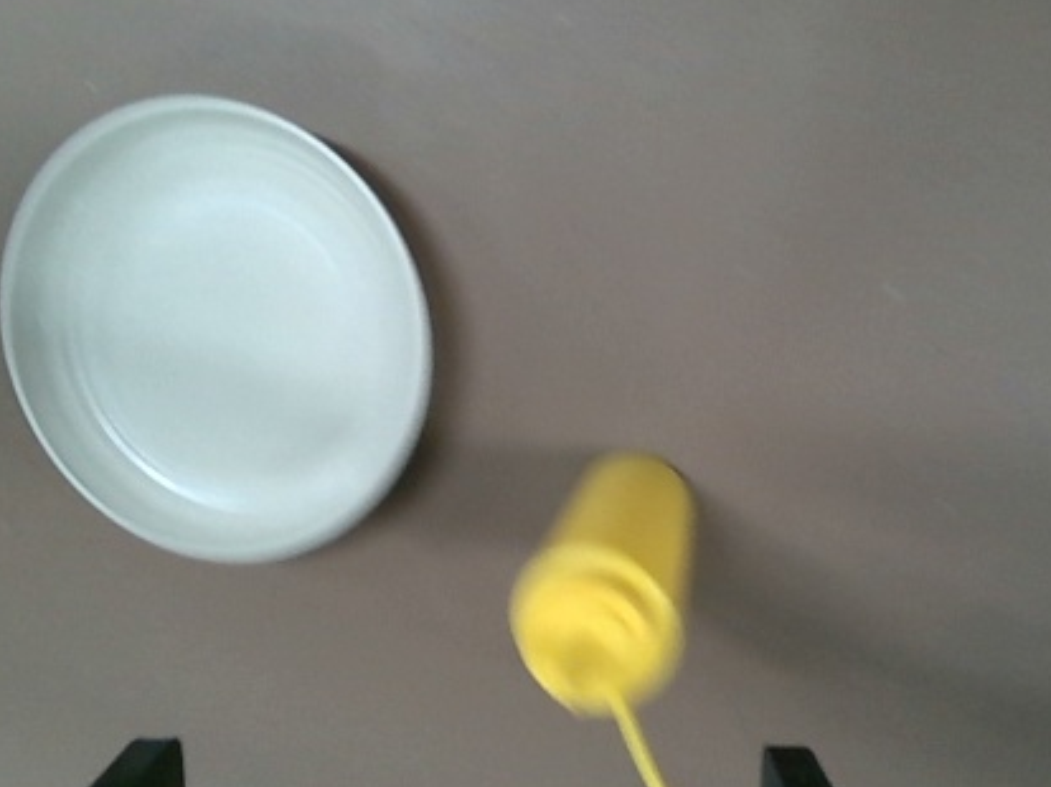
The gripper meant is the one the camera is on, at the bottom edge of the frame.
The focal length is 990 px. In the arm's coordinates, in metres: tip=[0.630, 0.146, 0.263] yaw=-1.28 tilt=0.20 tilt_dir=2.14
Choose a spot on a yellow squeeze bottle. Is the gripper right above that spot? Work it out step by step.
Yellow squeeze bottle: pixel (600, 597)
Spot straight below the gripper: (606, 505)
Gap right in the picture ≈ 0.005 m
Gap up in the picture ≈ -0.013 m
Picture right, in the arm's axes = (cos(yaw), sin(yaw)) = (cos(-1.28), sin(-1.28)) = (0.287, -0.958)
Picture up, in the arm's axes = (-sin(yaw), cos(yaw)) = (0.958, 0.287)
Move = gap right · picture right + gap up · picture up = 0.005 · (0.287, -0.958) + (-0.013) · (0.958, 0.287) = (-0.011, -0.009) m
New position = tip + move = (0.630, 0.146) + (-0.011, -0.009) = (0.619, 0.137) m
Length of the move = √((-0.011)² + (-0.009)²) = 0.014 m
Lined up (within 0.02 m)? 0.014 < 0.02, so yes
